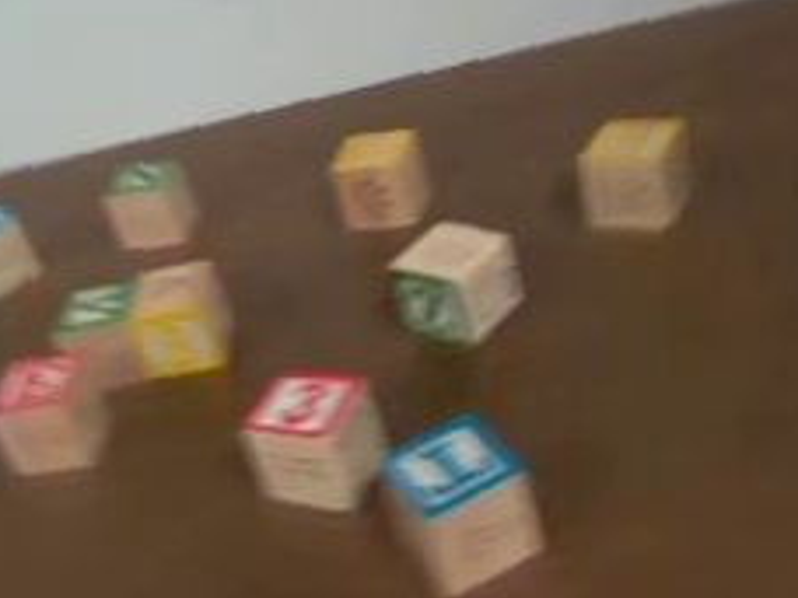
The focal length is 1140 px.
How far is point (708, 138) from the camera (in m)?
0.477
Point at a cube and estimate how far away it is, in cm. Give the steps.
Pixel: (460, 501)
Endpoints: (427, 436), (496, 574)
Apparent size = √((496 - 427)² + (574 - 436)²) = 154 px
True size ≈ 4.1 cm
Distance from the camera = focal length · true size / apparent size = 1140 · 4.1 / 154 = 30.4 cm
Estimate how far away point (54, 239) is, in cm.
57.8
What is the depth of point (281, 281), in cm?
48.0
